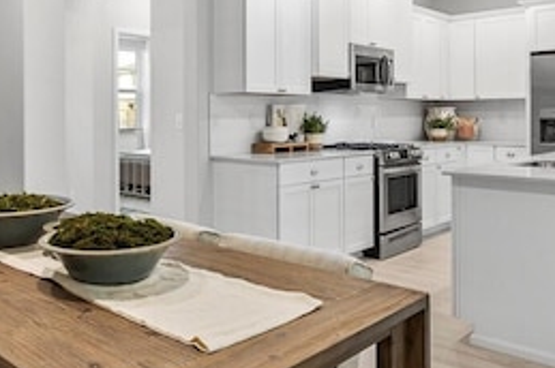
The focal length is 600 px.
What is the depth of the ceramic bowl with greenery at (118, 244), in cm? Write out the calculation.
Edge pixels: (44, 238), (174, 238)
Real size ~ 26.9 cm
Apparent size = 174 - 44 = 130 px
Depth = focal length * real size / apparent size = 600 * 26.9 / 130 = 124.2 cm
